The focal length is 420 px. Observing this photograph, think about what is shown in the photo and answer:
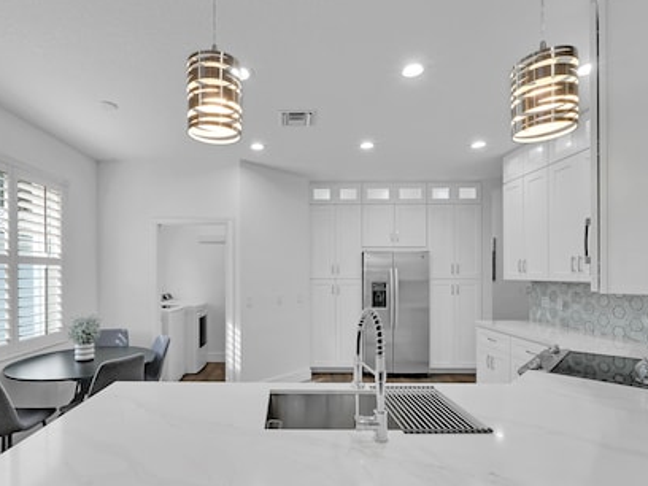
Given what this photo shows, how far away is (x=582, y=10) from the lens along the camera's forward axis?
2.17 m

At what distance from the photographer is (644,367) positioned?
2.05 meters

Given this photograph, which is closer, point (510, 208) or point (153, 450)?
point (153, 450)

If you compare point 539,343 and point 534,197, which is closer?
point 539,343

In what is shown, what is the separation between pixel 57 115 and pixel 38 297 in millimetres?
1534

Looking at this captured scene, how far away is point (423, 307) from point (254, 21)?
4105mm

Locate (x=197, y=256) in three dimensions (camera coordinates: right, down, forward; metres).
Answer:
(-1.98, 0.22, 6.28)

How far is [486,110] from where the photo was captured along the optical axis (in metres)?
3.39

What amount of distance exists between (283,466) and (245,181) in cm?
389

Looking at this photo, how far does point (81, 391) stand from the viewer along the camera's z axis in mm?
2736

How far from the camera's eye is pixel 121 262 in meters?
4.38

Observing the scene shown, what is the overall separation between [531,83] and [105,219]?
4.31 metres

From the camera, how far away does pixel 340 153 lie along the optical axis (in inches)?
173

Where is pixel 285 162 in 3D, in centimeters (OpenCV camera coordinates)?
(-46, -88, 470)

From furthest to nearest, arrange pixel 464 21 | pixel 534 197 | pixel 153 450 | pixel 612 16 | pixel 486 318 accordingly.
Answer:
1. pixel 486 318
2. pixel 534 197
3. pixel 464 21
4. pixel 612 16
5. pixel 153 450

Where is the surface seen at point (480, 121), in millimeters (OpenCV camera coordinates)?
(1257, -982, 3632)

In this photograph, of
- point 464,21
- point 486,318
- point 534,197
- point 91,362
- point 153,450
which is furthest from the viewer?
point 486,318

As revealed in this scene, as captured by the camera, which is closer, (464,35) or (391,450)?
(391,450)

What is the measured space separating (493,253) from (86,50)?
4.88 metres

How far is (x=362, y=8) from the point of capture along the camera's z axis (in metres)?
2.08

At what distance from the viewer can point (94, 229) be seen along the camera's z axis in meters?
4.34

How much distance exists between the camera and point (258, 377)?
4.56 meters

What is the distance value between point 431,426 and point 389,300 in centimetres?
396
